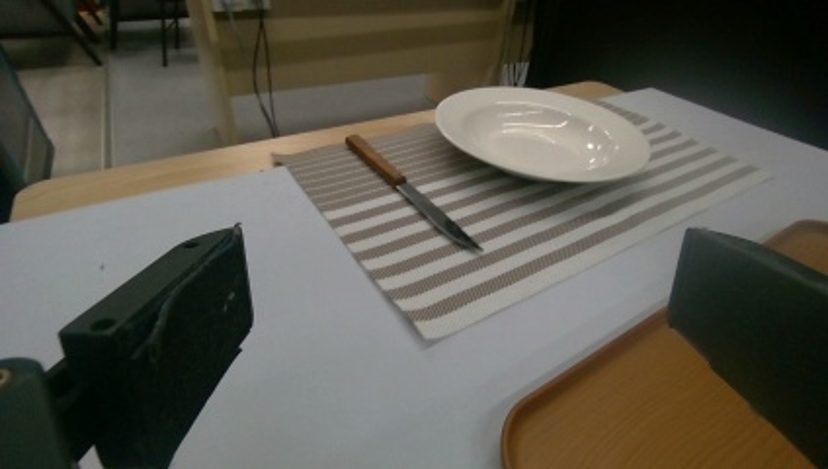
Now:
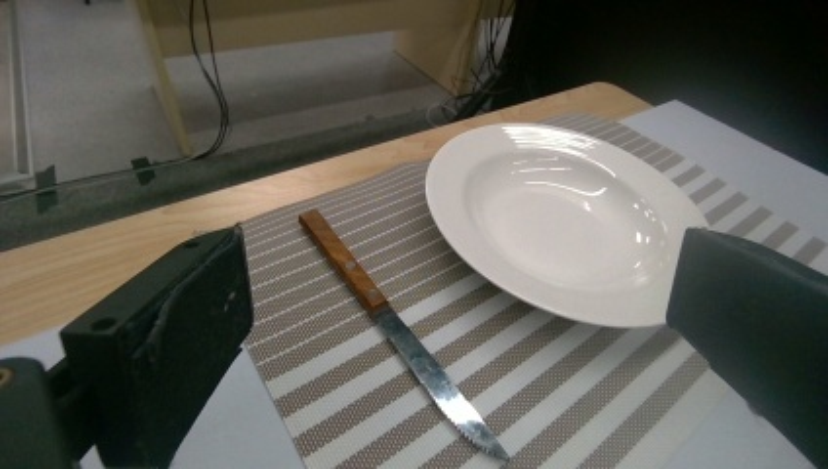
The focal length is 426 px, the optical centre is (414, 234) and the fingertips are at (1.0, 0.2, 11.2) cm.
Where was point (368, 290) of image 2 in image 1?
[394, 171]
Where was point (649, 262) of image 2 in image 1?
[599, 159]
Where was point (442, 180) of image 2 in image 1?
[447, 115]
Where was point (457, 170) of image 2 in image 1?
[459, 111]
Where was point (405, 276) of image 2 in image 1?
[421, 171]
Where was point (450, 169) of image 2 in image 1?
[453, 110]
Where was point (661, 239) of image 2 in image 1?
[608, 144]
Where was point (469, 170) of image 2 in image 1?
[468, 113]
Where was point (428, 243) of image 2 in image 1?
[440, 155]
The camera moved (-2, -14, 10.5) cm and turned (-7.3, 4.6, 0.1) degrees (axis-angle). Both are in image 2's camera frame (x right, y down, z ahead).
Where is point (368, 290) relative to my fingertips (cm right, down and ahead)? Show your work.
Match in image 1: (394, 171)
Lens distortion: small
Corrected for the turn = (394, 171) rotated by (7.3, -4.6, -0.1) degrees = (358, 114)
Shift in y = 114 - 290 = -176 px
Pixels from centre = 114 - 234 = -120 px
Depth = (focal length × move down - pixels from centre × move ahead) / shift = (426 × (-14) - (-120) × 10.5) / (-176) = (-5964 - (-1260)) / (-176) = -4704 / (-176) = 26.7 cm
Right of the camera = (x - centre x) × depth / focal length = (368 - 414) × 26.7 / 426 = -2.9 cm
Down from the camera = (y - centre y) × depth / focal length = (290 - 234) × 26.7 / 426 = 3.5 cm
Offset = (right, down, depth) - fingertips = (-2.9, 3.5, 26.7) - (1.0, 0.2, 11.2) = (-3.9, 3.3, 15.5) cm
Between the fingers? no
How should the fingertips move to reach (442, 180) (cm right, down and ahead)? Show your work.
Match in image 1: (447, 115)
Lens distortion: small
Corrected for the turn = (447, 115) rotated by (7.3, -4.6, -0.1) degrees = (413, 54)
Shift in y = 54 - 180 = -126 px
Pixels from centre = 54 - 234 = -180 px
Depth = (focal length × move down - pixels from centre × move ahead) / shift = (426 × (-14) - (-180) × 10.5) / (-126) = (-5964 - (-1890)) / (-126) = -4074 / (-126) = 32.3 cm
Right of the camera = (x - centre x) × depth / focal length = (442 - 414) × 32.3 / 426 = 2.1 cm
Down from the camera = (y - centre y) × depth / focal length = (180 - 234) × 32.3 / 426 = -4.1 cm
Offset = (right, down, depth) - fingertips = (2.1, -4.1, 32.3) - (1.0, 0.2, 11.2) = (1.1, -4.3, 21.1) cm
Between the fingers? no
